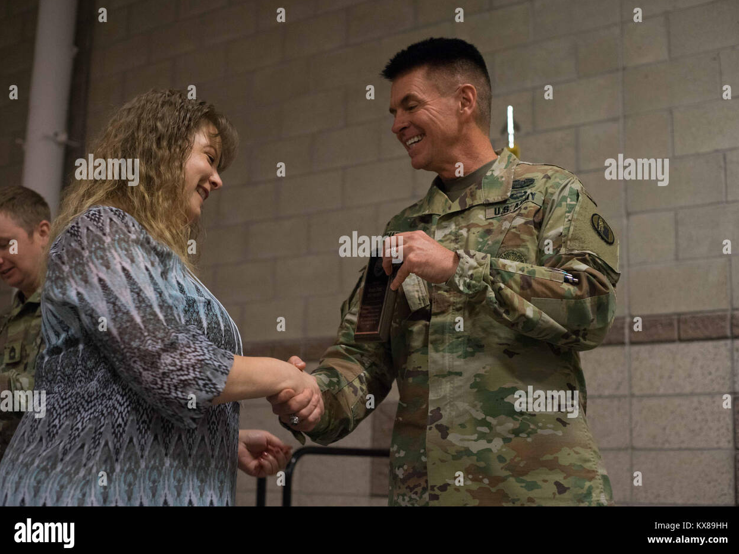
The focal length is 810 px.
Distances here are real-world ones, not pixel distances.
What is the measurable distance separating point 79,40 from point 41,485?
4.96 m

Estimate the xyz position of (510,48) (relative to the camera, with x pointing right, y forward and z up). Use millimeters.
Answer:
(698, 3969, 1127)

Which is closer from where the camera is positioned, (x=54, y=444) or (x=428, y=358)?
(x=54, y=444)

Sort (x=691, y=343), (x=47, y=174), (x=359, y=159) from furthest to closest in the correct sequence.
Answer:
(x=47, y=174) → (x=359, y=159) → (x=691, y=343)

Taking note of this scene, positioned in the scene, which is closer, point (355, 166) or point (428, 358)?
point (428, 358)

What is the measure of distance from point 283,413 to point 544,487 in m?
0.62

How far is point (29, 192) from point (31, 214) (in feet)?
0.38

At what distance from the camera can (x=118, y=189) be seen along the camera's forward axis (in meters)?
1.68

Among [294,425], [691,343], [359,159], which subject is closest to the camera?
[294,425]

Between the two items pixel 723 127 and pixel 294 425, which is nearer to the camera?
pixel 294 425

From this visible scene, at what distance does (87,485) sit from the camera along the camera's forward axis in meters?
1.43

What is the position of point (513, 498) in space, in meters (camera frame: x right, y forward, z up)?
(0.33, 1.85, -0.51)

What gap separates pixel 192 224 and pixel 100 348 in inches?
22.4

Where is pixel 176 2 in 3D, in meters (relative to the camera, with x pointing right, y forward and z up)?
(-1.30, 5.40, 1.84)

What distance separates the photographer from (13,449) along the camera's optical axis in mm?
1498

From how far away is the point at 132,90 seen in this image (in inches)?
215

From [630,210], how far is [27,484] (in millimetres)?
2813

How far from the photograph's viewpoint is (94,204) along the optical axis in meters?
1.63

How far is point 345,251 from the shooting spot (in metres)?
4.33

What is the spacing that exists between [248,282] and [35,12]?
2943mm

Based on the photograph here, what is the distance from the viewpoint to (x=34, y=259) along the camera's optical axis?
2979 mm

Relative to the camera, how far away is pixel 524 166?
2198mm

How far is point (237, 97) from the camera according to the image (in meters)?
5.00
